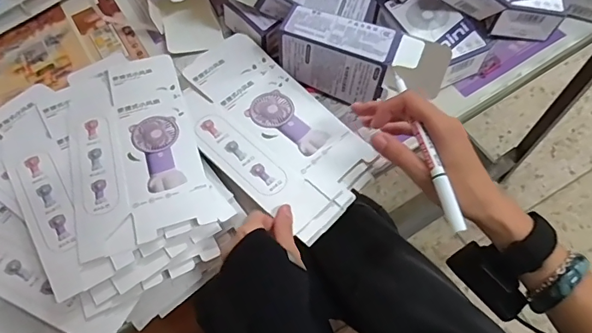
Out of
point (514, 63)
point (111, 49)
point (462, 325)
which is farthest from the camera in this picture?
point (111, 49)

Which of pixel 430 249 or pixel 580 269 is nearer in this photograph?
pixel 580 269

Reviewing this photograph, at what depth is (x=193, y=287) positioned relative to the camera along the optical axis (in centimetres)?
44.4

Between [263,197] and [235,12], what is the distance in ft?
0.893

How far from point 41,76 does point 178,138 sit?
27.2cm

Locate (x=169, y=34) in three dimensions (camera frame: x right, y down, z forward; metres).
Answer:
(-0.175, -0.183, 0.602)

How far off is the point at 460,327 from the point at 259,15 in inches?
17.92

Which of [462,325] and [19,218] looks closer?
[19,218]

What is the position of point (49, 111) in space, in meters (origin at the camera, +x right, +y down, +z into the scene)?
(-0.288, -0.064, 0.508)

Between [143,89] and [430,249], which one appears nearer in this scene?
[143,89]

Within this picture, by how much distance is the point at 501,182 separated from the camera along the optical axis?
1208 millimetres

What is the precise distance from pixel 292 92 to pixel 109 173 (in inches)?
8.72

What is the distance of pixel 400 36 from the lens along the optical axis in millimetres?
489

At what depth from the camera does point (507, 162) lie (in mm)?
1132

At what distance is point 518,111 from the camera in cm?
134.5

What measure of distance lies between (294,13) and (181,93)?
0.164 m

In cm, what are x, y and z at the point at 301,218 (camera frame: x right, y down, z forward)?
(0.5, 5.2, 43.4)

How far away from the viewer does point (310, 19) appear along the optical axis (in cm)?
50.6

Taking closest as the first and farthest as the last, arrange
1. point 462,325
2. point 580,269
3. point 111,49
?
point 580,269 < point 462,325 < point 111,49

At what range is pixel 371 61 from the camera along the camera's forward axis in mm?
486

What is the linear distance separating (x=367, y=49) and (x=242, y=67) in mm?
155

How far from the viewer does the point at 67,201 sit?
1.435 feet

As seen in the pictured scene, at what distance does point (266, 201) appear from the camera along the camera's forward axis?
44.2 cm
